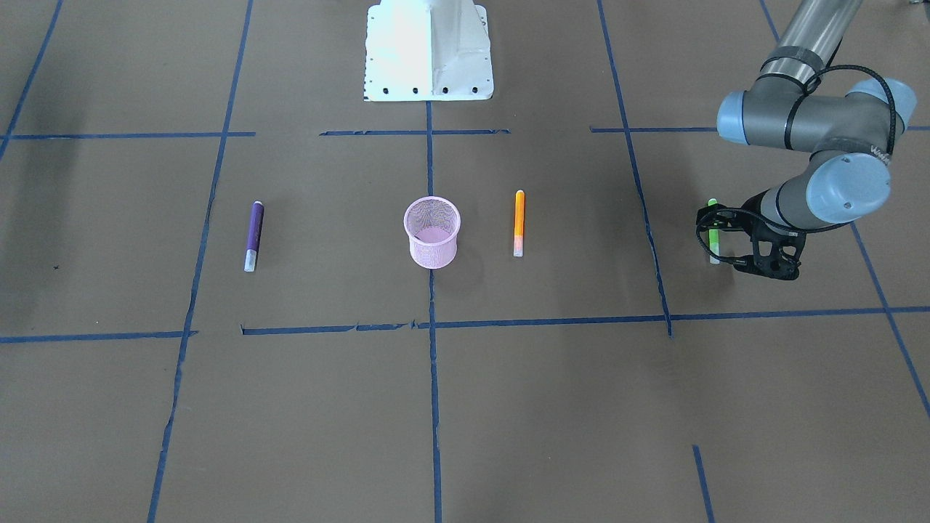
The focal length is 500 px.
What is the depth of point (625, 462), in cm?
76.0
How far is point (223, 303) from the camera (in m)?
0.84
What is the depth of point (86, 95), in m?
1.00
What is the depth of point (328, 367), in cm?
79.7
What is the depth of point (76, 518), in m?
0.70
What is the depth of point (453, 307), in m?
0.84
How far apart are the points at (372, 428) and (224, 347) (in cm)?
27.4
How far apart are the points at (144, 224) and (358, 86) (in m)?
0.48
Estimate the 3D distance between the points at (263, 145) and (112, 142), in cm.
28.6
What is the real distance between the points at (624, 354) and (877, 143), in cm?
43.6
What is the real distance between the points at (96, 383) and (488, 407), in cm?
61.0
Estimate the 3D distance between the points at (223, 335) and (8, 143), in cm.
58.7
